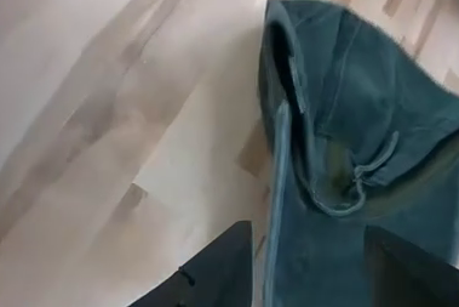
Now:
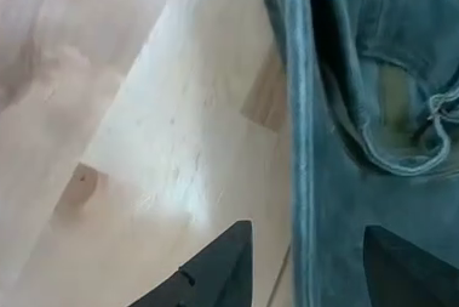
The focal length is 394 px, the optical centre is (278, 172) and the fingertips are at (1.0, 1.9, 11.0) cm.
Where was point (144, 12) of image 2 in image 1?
[181, 89]
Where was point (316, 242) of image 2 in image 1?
[277, 250]
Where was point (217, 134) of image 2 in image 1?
[218, 173]
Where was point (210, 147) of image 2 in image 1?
[213, 182]
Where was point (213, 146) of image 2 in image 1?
[215, 181]
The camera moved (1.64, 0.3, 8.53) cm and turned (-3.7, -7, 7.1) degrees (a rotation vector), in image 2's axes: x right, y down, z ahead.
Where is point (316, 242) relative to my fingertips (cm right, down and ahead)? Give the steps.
Same point in image 1: (277, 250)
Lens distortion: small
Without the rotation = (277, 250) rotated by (3.7, 7, -7.1) degrees = (333, 221)
Parallax in y = 221 - 242 = -21 px
Pixels from centre = 221 - 172 = 49 px
Depth = (focal length * move down - pixels from centre * move ahead) / parallax = (394 * 0.3 - 49 * 8.53) / (-21) = (118.2 - 417.97) / (-21) = -299.77 / (-21) = 14.3 cm
Right of the camera = (x - centre x) * depth / focal length = (316 - 278) * 14.3 / 394 = 1.4 cm
Down from the camera = (y - centre y) * depth / focal length = (242 - 172) * 14.3 / 394 = 2.5 cm
From the fingertips = (right, down, depth) - fingertips = (1.4, 2.5, 14.3) - (1.0, 1.9, 11.0) = (0.4, 0.6, 3.3) cm
Between the fingers? no
